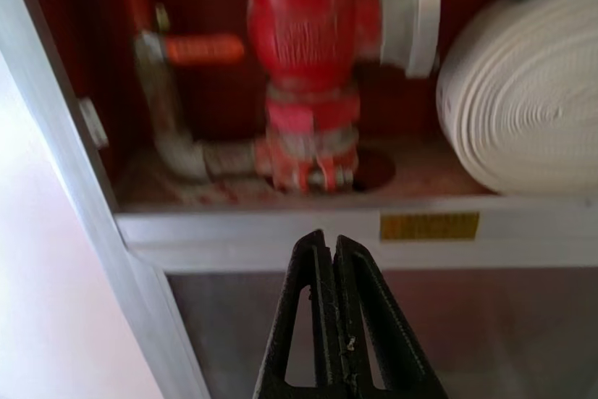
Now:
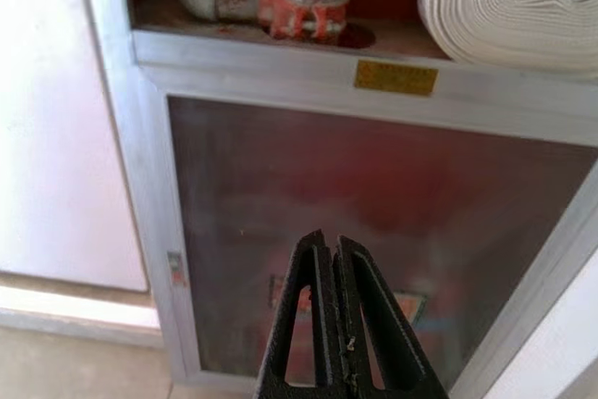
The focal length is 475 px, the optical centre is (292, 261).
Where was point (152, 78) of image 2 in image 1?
[146, 260]
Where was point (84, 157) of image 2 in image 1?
[99, 300]
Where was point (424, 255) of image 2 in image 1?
[490, 389]
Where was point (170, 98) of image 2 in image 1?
[170, 276]
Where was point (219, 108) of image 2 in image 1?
[226, 278]
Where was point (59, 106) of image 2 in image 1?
[66, 256]
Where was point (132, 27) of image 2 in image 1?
[115, 212]
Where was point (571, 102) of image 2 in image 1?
out of view
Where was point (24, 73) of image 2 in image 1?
[26, 232]
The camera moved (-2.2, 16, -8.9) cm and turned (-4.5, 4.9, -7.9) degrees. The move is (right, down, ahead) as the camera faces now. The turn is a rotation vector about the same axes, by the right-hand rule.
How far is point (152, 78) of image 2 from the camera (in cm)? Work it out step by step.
In image 1: (146, 260)
Lens distortion: small
Without the rotation = (146, 260) rotated by (4.5, -4.9, 7.9) degrees = (104, 198)
Disparity in y = 198 - 78 = 120 px
Pixels from centre = 198 - 261 = -63 px
Depth = (focal length · move down - pixels from centre · move ahead) / disparity = (475 · 16 - (-63) · (-8.9)) / 120 = (7600 - 560.7) / 120 = 7039.3 / 120 = 58.7 cm
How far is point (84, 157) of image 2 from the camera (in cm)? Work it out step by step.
In image 1: (99, 300)
Lens distortion: small
Without the rotation = (99, 300) rotated by (4.5, -4.9, 7.9) degrees = (49, 233)
Disparity in y = 233 - 157 = 76 px
Pixels from centre = 233 - 261 = -28 px
Depth = (focal length · move down - pixels from centre · move ahead) / disparity = (475 · 16 - (-28) · (-8.9)) / 76 = (7600 - 249.2) / 76 = 7350.8 / 76 = 96.7 cm
